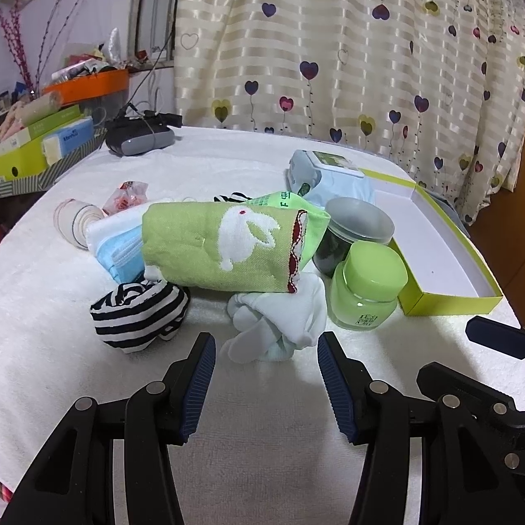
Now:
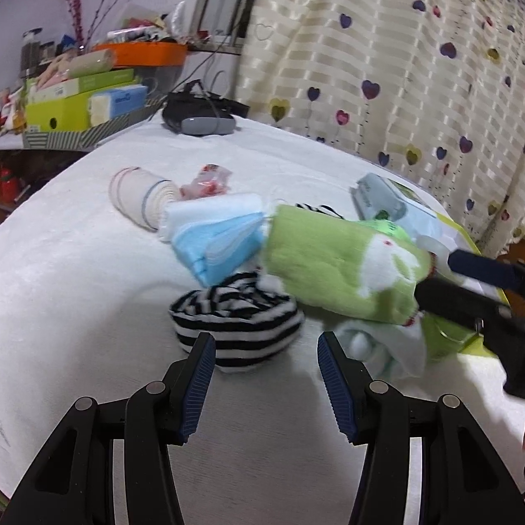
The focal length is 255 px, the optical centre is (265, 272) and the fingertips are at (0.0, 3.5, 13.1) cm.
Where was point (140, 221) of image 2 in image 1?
[76, 243]
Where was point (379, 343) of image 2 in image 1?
[260, 313]
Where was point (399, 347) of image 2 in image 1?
[281, 315]
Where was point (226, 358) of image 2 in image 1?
[122, 340]
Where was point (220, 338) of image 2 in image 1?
[116, 324]
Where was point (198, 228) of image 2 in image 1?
[112, 240]
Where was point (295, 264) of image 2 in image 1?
[159, 253]
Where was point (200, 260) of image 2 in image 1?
[114, 266]
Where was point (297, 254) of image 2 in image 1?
[160, 243]
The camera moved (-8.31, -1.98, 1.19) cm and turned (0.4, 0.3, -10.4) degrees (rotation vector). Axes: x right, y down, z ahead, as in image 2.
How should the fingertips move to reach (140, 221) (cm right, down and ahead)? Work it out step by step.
Match in image 1: (76, 243)
Lens distortion: too large to triangulate
Estimated depth ~ 20.2 cm
Right of the camera ~ -11.0 cm
Down from the camera ~ -4.5 cm
Offset = (right, down, depth) - fingertips = (-11.0, -4.5, 20.2) - (0.0, 3.5, 13.1) = (-11.0, -8.0, 7.1) cm
Between the fingers? no
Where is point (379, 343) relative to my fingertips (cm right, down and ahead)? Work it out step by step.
Match in image 1: (260, 313)
Lens distortion: too large to triangulate
Estimated depth ~ 14.7 cm
Right of the camera ~ 7.3 cm
Down from the camera ~ 4.5 cm
Offset = (right, down, depth) - fingertips = (7.3, 4.5, 14.7) - (0.0, 3.5, 13.1) = (7.3, 1.0, 1.6) cm
Between the fingers? no
